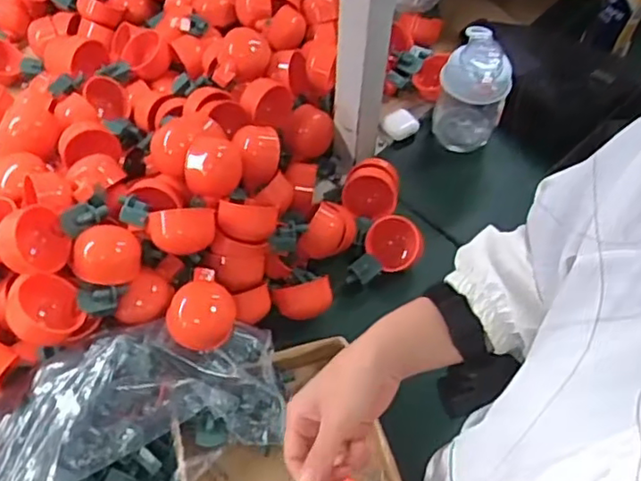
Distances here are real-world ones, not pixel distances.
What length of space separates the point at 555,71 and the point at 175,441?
66.5cm

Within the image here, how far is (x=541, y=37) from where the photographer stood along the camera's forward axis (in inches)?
33.92

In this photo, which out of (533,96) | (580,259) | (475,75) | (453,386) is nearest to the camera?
(580,259)

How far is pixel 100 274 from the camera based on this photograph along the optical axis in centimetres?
58.4

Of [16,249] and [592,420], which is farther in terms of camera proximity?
[16,249]

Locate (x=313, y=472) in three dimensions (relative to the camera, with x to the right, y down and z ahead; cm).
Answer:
(-0.5, 16.9, 46.4)

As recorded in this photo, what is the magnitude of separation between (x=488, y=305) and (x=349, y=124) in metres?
0.345

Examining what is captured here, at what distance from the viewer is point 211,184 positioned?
65.1 cm

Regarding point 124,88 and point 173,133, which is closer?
point 173,133

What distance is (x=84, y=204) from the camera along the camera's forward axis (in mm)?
614

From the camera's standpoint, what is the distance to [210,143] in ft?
2.129

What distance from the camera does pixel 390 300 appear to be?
2.369ft

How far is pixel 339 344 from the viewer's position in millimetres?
655

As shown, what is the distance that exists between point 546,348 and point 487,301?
103 millimetres

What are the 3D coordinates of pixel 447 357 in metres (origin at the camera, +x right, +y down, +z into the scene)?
(0.100, 0.092, 0.500)

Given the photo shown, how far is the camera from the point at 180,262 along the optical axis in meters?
0.641

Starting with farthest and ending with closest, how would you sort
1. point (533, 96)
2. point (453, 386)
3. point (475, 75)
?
point (533, 96) > point (475, 75) > point (453, 386)

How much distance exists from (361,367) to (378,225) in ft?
0.974

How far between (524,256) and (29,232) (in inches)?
17.18

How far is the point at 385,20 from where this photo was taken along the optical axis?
36.45 inches

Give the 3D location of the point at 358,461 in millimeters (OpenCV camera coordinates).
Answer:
(29, 167, 480)

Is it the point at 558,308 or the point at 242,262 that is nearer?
the point at 558,308

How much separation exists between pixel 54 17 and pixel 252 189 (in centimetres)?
42.3
